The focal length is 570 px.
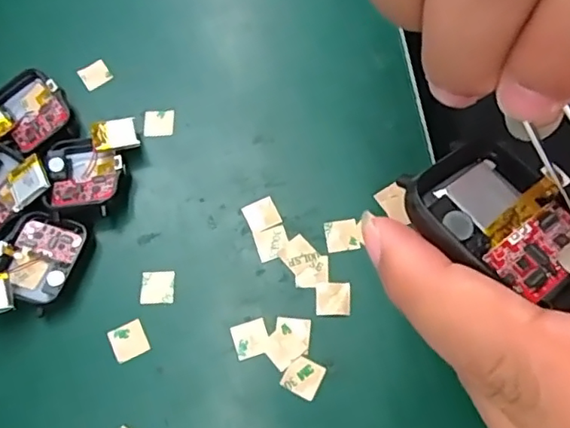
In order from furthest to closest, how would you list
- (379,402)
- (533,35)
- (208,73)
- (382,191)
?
(208,73), (382,191), (379,402), (533,35)

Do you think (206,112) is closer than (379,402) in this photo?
No

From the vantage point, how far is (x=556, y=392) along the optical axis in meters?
0.101

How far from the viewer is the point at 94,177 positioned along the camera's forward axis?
277 millimetres

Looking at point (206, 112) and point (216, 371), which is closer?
point (216, 371)

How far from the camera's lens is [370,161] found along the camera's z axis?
28.5cm

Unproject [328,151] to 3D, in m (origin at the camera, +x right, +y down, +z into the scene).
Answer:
(0.022, -0.032, 0.289)

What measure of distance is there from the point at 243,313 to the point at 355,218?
0.070 meters

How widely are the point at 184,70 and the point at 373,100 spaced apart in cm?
10.5

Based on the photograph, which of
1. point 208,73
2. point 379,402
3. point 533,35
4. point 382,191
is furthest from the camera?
point 208,73

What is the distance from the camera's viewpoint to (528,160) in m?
0.142

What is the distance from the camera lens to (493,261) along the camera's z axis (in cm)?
12.9

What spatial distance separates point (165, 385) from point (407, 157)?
15.8 cm

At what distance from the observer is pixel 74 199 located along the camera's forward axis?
269mm

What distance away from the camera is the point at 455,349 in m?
0.115

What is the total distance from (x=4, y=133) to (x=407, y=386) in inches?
9.04

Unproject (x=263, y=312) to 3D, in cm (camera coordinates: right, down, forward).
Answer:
(-1.0, 4.4, 25.6)

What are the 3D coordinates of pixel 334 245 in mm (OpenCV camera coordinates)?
(23, 15, 269)

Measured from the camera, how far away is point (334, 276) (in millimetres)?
262

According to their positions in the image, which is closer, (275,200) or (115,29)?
(275,200)

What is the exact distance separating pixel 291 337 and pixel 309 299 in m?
0.019

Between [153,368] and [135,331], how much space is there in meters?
0.019

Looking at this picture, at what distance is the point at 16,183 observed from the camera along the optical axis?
0.876 ft
